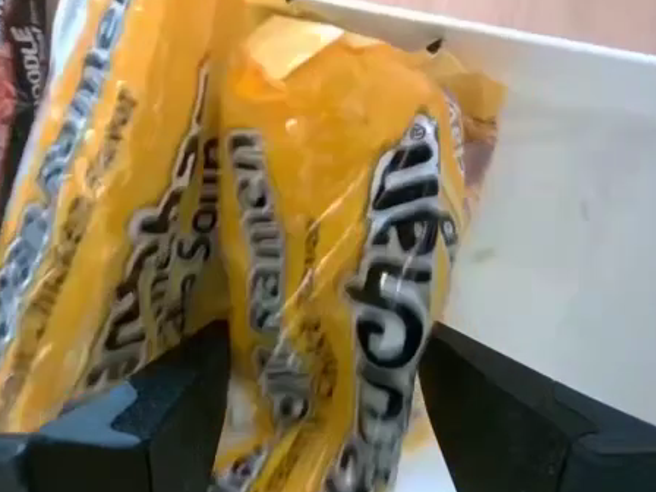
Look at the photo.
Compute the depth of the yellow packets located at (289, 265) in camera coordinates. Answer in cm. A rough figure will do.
around 8 centimetres

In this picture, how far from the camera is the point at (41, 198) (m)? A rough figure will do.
around 0.07 metres

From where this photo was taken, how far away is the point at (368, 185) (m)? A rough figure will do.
around 0.08 metres

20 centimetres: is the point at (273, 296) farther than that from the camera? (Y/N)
N

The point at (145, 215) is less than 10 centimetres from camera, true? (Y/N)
Y

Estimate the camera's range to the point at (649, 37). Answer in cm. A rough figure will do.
around 15 centimetres

